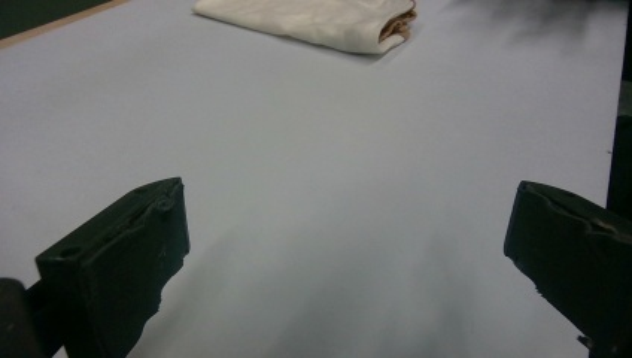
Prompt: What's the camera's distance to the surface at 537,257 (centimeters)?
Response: 7.8 cm

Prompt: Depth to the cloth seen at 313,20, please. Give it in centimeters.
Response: 30.5 cm

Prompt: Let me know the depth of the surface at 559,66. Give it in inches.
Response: 9.7 in

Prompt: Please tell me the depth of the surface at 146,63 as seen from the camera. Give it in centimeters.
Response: 28.7 cm

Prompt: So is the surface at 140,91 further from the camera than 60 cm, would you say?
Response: no

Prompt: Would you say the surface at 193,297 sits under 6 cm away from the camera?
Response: no

